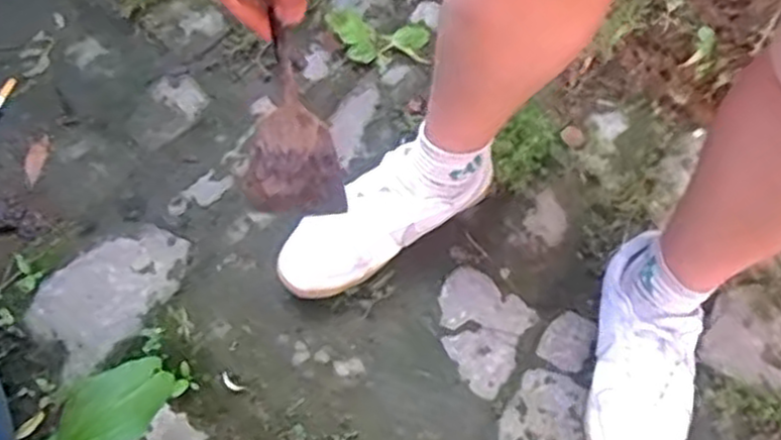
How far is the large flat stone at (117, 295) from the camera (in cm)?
86.2
